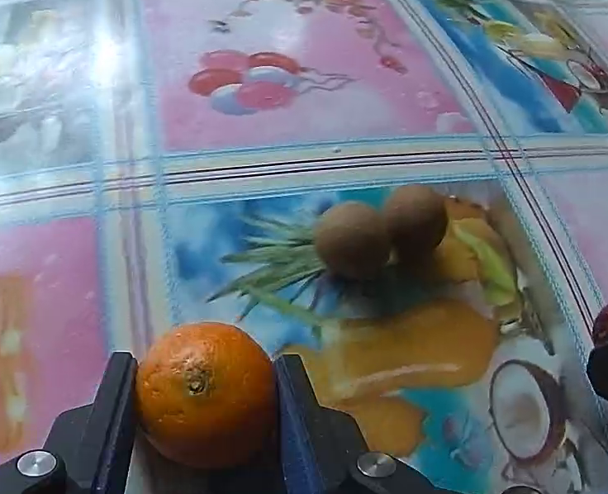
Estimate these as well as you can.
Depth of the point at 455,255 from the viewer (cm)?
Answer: Its depth is about 16.8 cm.
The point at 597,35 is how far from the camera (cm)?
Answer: 29.6 cm from the camera.
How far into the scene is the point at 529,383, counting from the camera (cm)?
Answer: Looks like 14.7 cm.
